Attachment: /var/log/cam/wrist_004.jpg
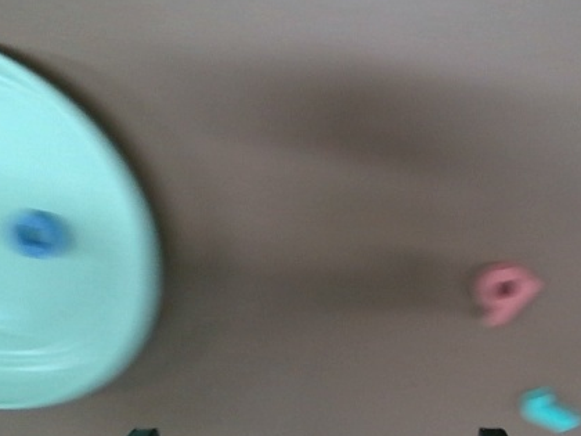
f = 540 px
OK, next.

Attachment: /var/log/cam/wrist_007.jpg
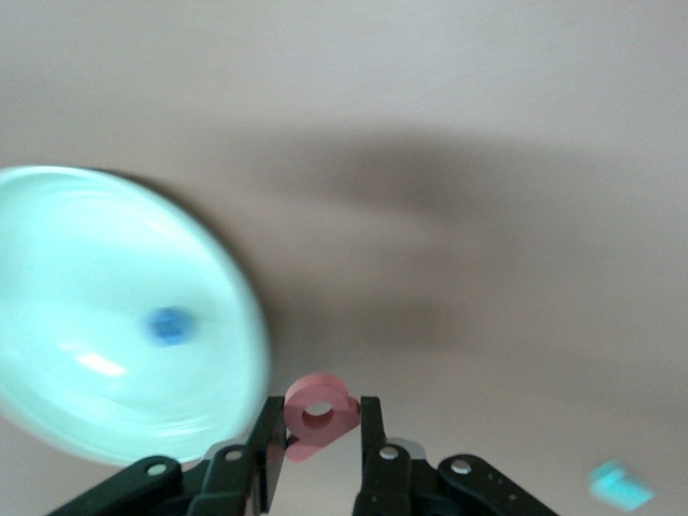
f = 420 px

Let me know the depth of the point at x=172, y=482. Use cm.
10.6
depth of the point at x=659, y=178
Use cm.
19.3
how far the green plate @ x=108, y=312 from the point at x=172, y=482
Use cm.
18.8
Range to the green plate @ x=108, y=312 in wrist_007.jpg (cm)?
26.0
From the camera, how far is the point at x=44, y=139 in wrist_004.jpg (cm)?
27.0
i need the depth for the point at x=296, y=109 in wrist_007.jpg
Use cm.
20.4
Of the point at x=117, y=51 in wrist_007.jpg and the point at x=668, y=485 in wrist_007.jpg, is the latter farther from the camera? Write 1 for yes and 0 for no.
1
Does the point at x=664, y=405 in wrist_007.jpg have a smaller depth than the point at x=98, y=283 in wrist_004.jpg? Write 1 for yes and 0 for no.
1
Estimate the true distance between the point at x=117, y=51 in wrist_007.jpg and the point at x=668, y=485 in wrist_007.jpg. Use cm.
39.8
